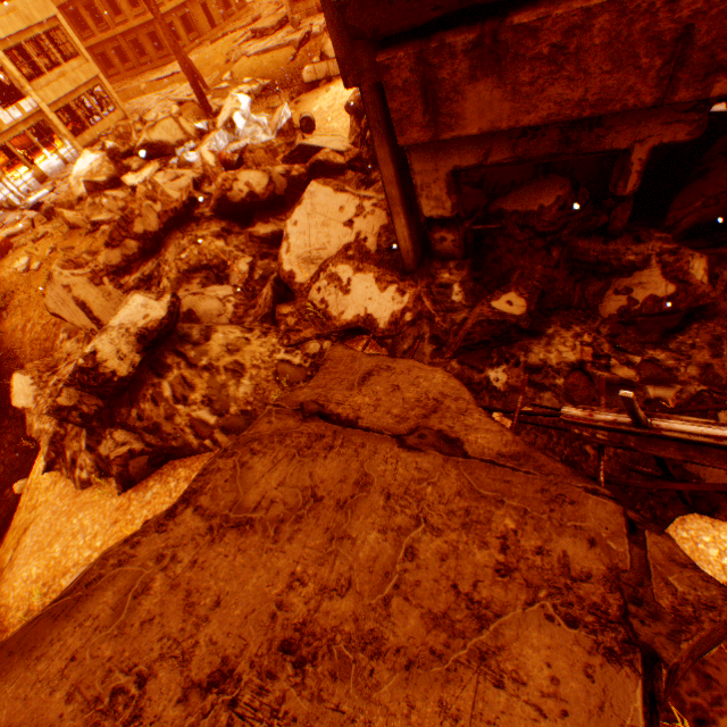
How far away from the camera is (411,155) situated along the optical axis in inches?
129

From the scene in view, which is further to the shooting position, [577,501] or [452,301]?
[452,301]

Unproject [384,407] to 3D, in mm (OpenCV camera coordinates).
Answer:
(162, 337, 2805)

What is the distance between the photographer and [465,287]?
418 cm

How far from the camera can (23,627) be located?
1.69 m

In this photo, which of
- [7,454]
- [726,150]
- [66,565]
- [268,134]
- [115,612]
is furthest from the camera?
[268,134]

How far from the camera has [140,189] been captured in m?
8.37

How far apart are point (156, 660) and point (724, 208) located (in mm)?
5130

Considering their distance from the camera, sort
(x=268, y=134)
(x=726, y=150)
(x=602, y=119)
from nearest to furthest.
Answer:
(x=602, y=119) < (x=726, y=150) < (x=268, y=134)

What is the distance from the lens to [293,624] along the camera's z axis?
1588mm

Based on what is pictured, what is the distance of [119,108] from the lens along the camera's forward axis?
1002 inches

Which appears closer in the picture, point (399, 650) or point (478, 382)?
point (399, 650)

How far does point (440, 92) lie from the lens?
266 cm

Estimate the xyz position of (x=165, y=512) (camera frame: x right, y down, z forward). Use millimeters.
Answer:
(-1222, 921, 2240)

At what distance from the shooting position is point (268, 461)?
7.98 ft

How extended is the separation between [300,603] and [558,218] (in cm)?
367

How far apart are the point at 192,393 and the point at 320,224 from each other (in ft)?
10.0

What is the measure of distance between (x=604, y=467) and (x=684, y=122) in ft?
8.38

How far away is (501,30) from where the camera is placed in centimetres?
225

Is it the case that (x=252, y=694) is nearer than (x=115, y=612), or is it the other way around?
(x=252, y=694)

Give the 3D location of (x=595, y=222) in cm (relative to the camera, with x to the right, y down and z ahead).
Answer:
(219, -133, 343)

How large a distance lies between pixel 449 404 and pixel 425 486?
0.77 metres

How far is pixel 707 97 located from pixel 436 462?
2.87 meters
